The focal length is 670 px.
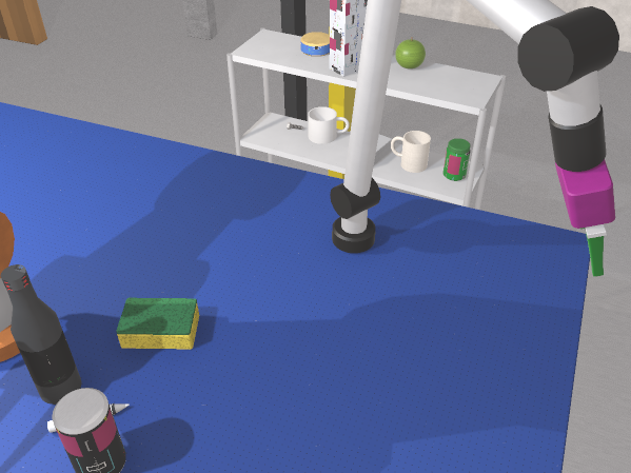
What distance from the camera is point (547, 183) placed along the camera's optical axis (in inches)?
107.27

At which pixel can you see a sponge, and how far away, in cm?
(158, 323), 101.1 cm

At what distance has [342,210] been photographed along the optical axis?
3.739 ft

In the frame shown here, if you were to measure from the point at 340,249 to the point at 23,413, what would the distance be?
57.1 cm

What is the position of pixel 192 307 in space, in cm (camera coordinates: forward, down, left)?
(103.8, 11.0, 19.3)

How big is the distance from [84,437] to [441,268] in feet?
2.121

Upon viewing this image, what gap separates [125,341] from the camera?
39.89 inches

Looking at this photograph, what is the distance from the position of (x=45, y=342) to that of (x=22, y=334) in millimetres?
32

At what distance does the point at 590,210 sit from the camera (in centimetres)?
66.7

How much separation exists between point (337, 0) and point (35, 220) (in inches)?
33.45

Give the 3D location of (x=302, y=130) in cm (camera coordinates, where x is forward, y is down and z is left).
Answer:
(199.9, -31.9, 3.8)

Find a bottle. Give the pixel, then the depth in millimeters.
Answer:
(40, 338), 862 millimeters

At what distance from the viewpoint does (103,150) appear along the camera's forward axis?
4.762ft

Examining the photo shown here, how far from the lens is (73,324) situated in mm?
1063

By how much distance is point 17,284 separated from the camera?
2.675 feet

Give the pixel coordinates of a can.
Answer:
(90, 435)

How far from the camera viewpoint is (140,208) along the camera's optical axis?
4.245 ft
